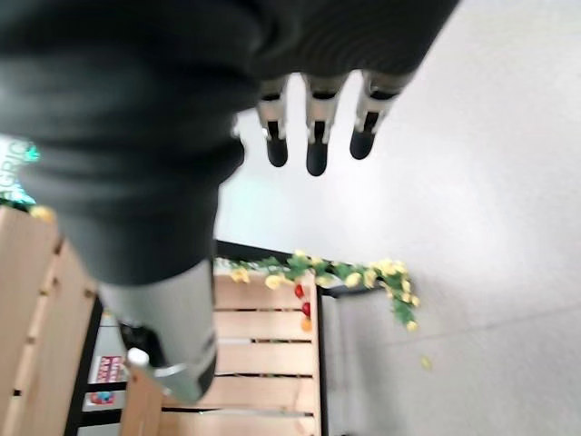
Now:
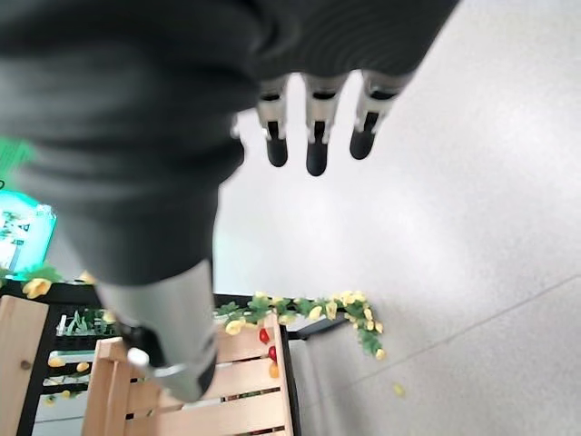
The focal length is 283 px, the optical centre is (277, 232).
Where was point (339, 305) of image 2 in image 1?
[379, 274]
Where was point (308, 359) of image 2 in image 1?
[335, 315]
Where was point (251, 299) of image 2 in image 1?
[291, 256]
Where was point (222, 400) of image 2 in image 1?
[252, 341]
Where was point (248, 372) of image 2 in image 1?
[281, 321]
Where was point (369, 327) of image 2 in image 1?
[405, 299]
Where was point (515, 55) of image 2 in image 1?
out of view
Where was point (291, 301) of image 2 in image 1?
[330, 263]
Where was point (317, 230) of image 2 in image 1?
[366, 191]
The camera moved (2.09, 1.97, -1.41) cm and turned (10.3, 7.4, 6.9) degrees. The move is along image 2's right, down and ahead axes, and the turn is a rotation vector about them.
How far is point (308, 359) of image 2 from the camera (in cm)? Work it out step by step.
Match in image 1: (335, 315)
Lens distortion: small
With the camera's turn undone = (335, 315) rotated by (-10.3, -7.4, -6.9) degrees = (314, 365)
Shift in x = 314 - 308 = 6 px, too small to triangulate
Depth by eye ≈ 90.6 cm
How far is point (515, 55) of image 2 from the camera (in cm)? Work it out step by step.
Match in image 1: out of view, so can't triangulate
Depth by eye ≈ 59.4 cm
